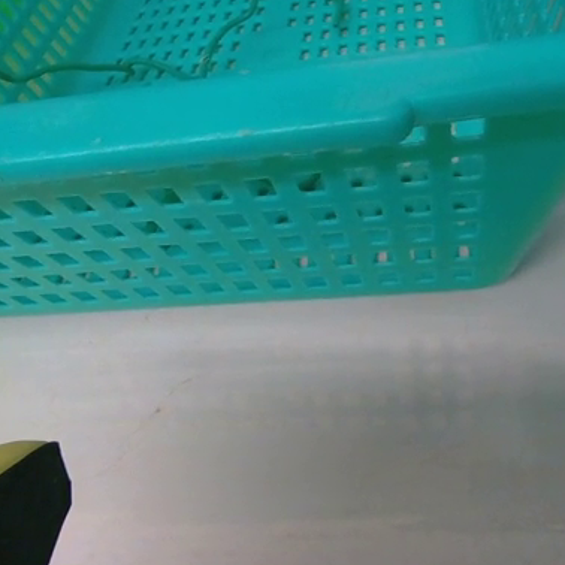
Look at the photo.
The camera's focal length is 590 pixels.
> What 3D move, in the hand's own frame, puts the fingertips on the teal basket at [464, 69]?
Right by 0.016 metres, then up by 0.059 metres, then forward by 0.019 metres
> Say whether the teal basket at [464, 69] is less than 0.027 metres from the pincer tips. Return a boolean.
False
